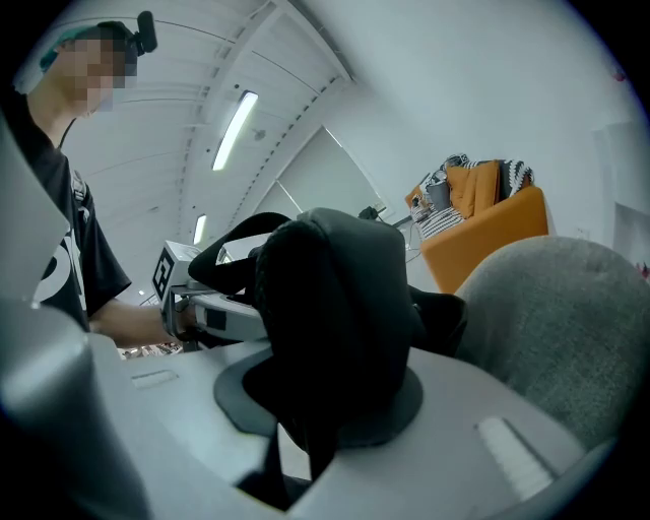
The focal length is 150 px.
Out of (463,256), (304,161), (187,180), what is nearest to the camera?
(463,256)

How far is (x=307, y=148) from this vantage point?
291.8 centimetres

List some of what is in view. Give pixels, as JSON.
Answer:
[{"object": "bag", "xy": [335, 325]}]

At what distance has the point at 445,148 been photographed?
5.644ft

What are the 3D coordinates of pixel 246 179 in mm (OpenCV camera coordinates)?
(-1853, -1890, 3285)

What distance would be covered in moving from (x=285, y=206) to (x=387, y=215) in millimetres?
2530

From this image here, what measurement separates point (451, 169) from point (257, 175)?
3.98 m

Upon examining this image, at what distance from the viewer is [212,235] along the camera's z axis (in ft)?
14.51

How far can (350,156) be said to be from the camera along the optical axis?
2.62m

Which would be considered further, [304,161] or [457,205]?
[304,161]

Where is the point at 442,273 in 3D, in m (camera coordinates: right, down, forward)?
(0.627, 0.087, 0.692)

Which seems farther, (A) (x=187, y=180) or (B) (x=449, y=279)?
(A) (x=187, y=180)

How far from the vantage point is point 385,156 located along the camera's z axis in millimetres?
2310

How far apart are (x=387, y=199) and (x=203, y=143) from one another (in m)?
3.12

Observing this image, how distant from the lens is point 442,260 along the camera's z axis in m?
0.66

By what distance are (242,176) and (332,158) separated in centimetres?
205.8

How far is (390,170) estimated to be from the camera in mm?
2386

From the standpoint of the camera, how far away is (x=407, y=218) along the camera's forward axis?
8.698 ft
